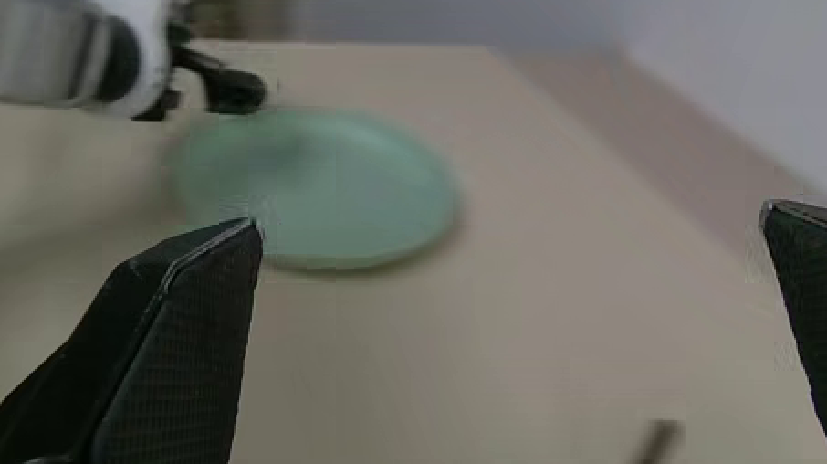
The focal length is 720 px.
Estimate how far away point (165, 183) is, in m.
0.47
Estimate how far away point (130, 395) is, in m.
0.06
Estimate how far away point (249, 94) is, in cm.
53.0
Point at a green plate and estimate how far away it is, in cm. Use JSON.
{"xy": [345, 190], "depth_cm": 52.7}
